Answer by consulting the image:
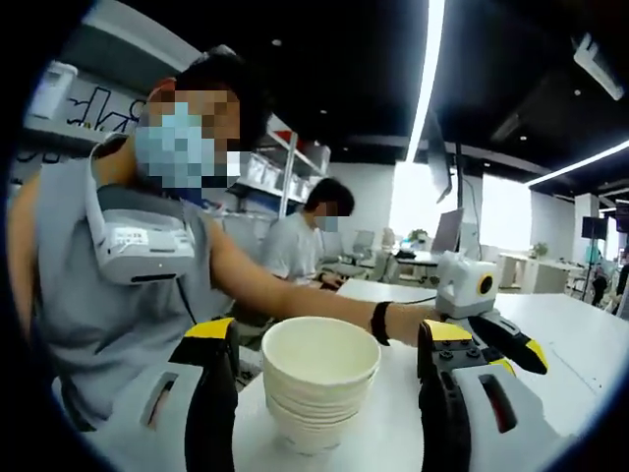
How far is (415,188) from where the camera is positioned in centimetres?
464.6

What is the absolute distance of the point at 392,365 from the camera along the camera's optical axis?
10.80 inches

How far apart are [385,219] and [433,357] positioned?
16.504 ft

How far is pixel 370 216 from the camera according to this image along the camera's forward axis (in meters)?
5.007

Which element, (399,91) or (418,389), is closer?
(418,389)

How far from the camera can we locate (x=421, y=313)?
0.841 feet

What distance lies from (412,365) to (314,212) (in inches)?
36.10

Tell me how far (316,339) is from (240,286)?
1.112 feet

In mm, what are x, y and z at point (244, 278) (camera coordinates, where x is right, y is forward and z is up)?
(-175, 428, -106)

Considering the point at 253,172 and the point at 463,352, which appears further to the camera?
the point at 253,172

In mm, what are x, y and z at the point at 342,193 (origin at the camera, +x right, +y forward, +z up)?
(101, 1108, 202)

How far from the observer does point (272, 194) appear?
2.222 meters

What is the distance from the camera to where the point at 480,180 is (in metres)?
4.026

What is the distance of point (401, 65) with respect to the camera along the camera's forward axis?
180.4cm

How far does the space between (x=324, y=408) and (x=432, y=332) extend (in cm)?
7.3

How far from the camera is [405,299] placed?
612 millimetres

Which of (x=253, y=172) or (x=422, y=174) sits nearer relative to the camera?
(x=253, y=172)

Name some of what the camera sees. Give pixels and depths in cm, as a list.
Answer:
- cups (318, 383): 8.3 cm
